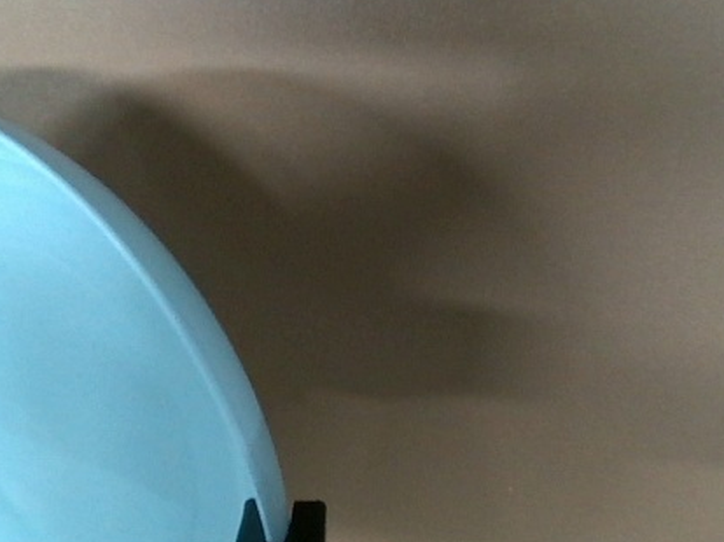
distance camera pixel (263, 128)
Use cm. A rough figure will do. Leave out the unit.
19
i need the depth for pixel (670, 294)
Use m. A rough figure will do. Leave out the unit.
0.18
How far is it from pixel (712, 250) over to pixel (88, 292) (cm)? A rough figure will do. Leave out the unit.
15
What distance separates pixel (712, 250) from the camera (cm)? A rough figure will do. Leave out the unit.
17
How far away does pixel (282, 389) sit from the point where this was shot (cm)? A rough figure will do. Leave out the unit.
23
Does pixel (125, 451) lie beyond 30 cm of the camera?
no
